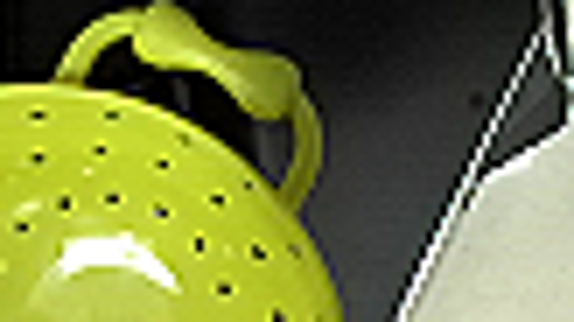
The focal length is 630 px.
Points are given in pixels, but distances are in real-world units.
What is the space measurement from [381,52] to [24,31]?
31.9 cm

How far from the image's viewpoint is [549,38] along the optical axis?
1.228 feet

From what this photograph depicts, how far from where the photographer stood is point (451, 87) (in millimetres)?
388

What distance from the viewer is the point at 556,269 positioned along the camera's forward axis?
709mm

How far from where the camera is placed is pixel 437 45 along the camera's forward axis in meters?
0.389

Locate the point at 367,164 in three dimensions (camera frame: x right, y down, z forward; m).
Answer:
(0.051, 0.002, 0.408)

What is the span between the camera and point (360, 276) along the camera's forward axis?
0.416 m

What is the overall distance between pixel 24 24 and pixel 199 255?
1.475 feet

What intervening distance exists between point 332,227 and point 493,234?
1.177 feet

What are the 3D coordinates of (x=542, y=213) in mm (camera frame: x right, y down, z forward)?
(273, 55, 698)

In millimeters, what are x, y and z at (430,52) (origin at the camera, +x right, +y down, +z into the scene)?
(88, -67, 390)

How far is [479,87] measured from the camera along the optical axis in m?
0.383

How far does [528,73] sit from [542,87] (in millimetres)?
14

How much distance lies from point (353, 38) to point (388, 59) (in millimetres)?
26

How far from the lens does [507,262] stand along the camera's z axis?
2.362ft

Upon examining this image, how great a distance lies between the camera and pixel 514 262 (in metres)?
0.718

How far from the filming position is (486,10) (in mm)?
378
